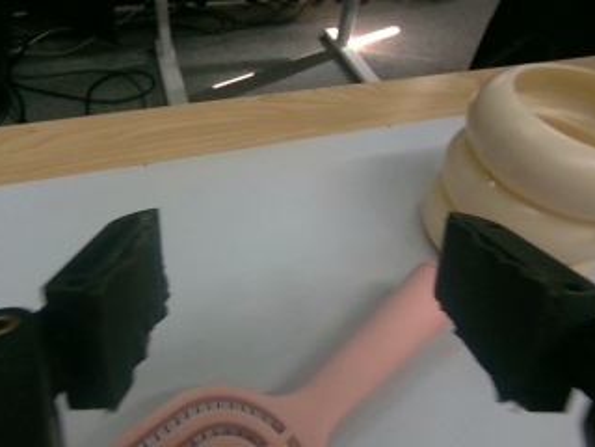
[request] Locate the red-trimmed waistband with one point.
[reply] I don't see a red-trimmed waistband.
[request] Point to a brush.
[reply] (352, 364)
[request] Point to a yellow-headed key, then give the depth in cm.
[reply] I can't tell, because I don't see any yellow-headed key.
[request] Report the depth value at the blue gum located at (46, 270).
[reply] I don't see a blue gum.
